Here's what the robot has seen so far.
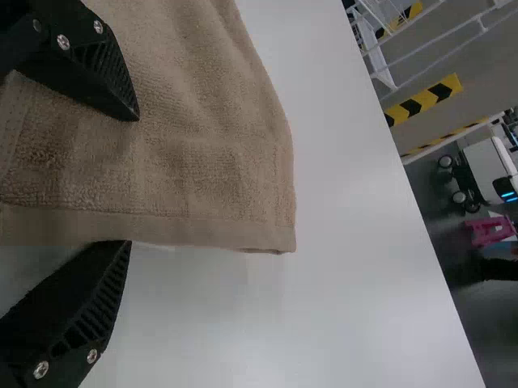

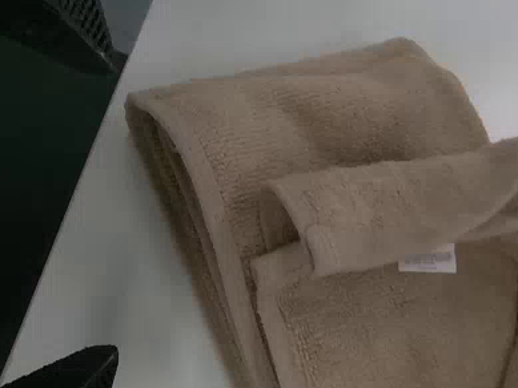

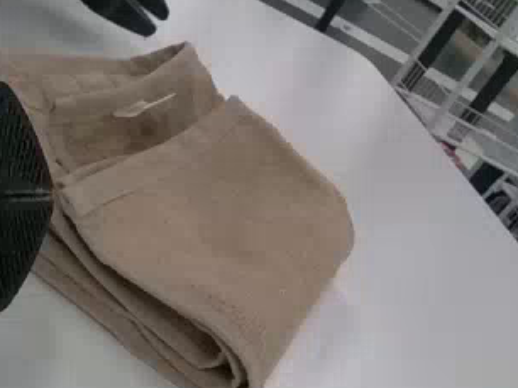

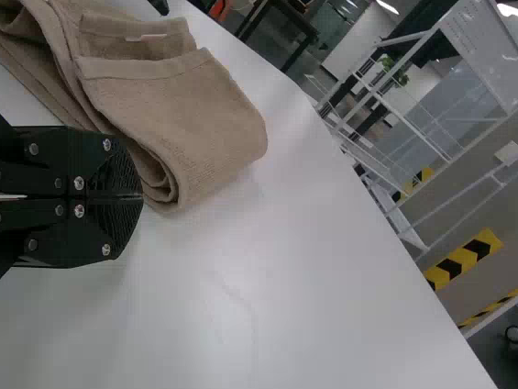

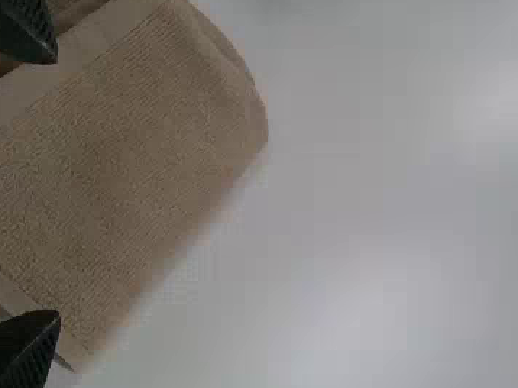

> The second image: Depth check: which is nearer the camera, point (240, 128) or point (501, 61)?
point (240, 128)
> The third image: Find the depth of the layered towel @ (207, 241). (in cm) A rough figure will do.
34
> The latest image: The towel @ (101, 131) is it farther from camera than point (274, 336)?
no
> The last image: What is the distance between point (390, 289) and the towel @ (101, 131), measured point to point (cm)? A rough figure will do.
26
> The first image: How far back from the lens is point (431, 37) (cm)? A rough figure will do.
206
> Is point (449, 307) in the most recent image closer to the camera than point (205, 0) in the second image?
no
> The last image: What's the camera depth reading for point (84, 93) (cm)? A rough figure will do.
27
